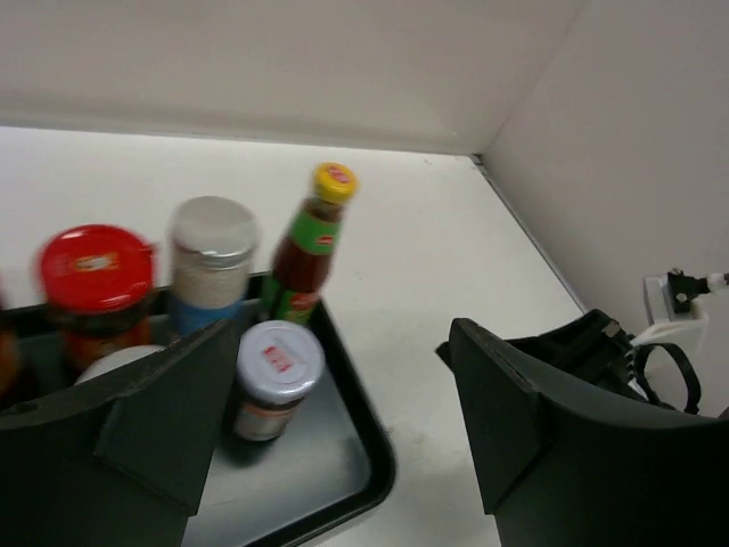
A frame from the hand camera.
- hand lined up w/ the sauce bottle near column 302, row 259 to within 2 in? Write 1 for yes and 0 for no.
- 0
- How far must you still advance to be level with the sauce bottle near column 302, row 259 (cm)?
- 16 cm from the fingertips.
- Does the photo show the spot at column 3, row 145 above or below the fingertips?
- In the photo, the spot at column 3, row 145 is above the fingertips.
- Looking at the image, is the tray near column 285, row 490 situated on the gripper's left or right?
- The answer is left.
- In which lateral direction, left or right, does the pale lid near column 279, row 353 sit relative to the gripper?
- Left!
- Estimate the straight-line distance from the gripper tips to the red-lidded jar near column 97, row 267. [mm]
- It measures 194 mm.
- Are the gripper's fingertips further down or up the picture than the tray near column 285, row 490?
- The gripper's fingertips are further up in the picture.
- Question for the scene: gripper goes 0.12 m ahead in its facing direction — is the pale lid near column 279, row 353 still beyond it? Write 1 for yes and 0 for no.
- 0
